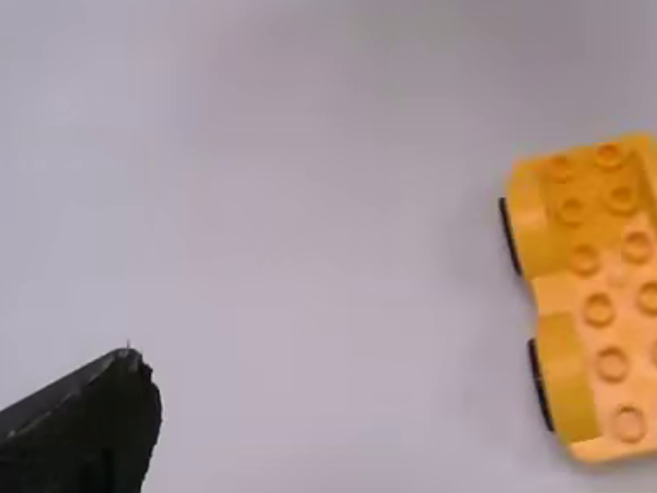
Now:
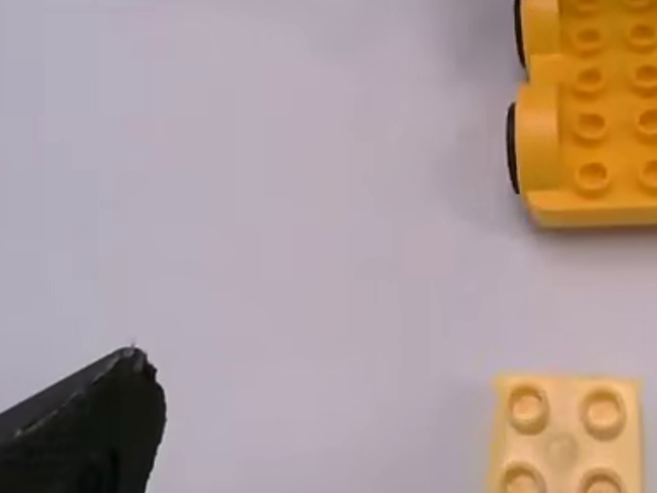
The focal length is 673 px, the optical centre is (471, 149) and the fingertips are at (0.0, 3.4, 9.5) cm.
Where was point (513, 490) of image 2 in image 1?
out of view
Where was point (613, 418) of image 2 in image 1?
out of view
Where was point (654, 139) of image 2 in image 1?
out of view
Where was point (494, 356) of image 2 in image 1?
out of view
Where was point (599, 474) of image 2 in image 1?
out of view
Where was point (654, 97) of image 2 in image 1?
out of view
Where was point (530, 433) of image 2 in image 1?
out of view
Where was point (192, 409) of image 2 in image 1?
out of view
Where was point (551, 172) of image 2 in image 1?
[588, 420]
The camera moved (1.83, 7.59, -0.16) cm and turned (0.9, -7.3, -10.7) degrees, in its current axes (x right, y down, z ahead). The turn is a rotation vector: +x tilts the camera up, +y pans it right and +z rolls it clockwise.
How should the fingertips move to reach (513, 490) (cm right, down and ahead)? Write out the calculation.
Match in image 1: out of view, so can't triangulate
Depth ~ 13.5 cm
Right of the camera = (x - centre x) * depth / focal length = (513 - 471) * 13.5 / 673 = 0.8 cm
Down from the camera = (y - centre y) * depth / focal length = (490 - 149) * 13.5 / 673 = 6.8 cm
From the fingertips = (right, down, depth) - fingertips = (0.8, 6.8, 13.5) - (0.0, 3.4, 9.5) = (0.8, 3.4, 4.0) cm
Is that point where the fingertips would close? no
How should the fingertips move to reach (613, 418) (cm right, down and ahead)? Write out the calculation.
Match in image 1: out of view, so can't triangulate
Depth ~ 14.0 cm
Right of the camera = (x - centre x) * depth / focal length = (613 - 471) * 14.0 / 673 = 3.0 cm
Down from the camera = (y - centre y) * depth / focal length = (418 - 149) * 14.0 / 673 = 5.6 cm
From the fingertips = (right, down, depth) - fingertips = (3.0, 5.6, 14.0) - (0.0, 3.4, 9.5) = (3.0, 2.2, 4.5) cm
Is that point where the fingertips would close? no
